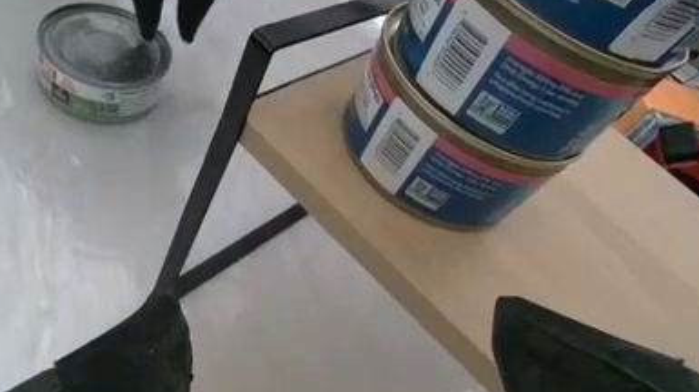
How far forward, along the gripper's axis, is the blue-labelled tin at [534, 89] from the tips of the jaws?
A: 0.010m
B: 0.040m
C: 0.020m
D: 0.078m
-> D: 0.078m
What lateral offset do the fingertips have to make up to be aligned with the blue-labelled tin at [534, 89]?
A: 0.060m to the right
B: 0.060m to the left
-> A: 0.060m to the right
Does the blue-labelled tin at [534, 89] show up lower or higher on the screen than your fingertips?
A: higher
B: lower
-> A: higher
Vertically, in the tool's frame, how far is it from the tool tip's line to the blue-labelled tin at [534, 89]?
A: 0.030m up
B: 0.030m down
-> A: 0.030m up
